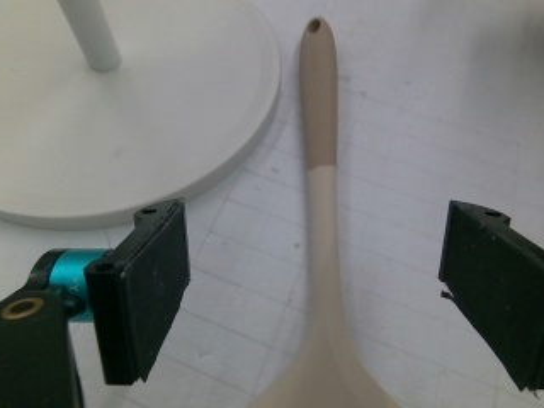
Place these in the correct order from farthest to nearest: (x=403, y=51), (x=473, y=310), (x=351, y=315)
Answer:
(x=403, y=51), (x=351, y=315), (x=473, y=310)

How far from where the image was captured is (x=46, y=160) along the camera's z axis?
0.185 meters

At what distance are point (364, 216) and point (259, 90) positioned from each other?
0.093 metres

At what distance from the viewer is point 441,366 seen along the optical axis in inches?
6.18

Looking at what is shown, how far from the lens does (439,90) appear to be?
234 millimetres

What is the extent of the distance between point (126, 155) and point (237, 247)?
73 mm

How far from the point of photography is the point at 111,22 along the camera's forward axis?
0.772 feet

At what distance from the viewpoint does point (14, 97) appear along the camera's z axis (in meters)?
0.204

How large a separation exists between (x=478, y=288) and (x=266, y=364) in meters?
0.099

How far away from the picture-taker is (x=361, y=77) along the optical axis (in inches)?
9.33

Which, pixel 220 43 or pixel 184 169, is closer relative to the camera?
pixel 184 169

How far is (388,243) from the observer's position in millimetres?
183

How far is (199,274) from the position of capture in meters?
0.173

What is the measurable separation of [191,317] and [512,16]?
31.1 centimetres

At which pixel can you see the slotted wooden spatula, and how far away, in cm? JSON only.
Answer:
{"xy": [325, 255], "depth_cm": 17.8}

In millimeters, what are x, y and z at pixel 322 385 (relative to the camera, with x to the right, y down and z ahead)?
(21, 75, 152)

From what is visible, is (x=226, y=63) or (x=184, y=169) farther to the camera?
(x=226, y=63)

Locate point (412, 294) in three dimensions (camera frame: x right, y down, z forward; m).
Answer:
(0.066, 0.043, 0.171)
